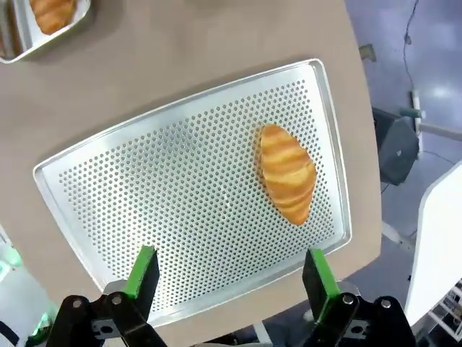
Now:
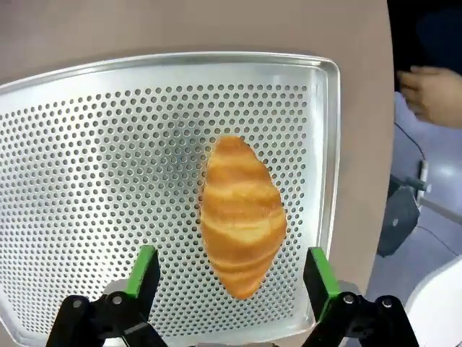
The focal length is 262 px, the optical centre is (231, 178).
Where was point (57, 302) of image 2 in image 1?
[170, 276]
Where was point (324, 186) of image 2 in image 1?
[331, 138]
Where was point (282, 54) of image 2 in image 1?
[286, 65]
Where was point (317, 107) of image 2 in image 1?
[314, 90]
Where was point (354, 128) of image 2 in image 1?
[340, 96]
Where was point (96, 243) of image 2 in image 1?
[197, 218]
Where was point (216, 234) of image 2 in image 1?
[278, 184]
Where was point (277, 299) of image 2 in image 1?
[321, 223]
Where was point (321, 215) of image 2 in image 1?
[334, 157]
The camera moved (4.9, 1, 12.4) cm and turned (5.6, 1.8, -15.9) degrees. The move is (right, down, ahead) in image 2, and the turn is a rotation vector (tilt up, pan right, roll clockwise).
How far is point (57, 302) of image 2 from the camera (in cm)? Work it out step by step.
In image 1: (170, 276)
Lens distortion: too large to triangulate
Depth ≈ 21.7 cm
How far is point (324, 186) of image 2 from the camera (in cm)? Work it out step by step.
In image 1: (331, 138)
Lens distortion: too large to triangulate
Depth ≈ 23.8 cm
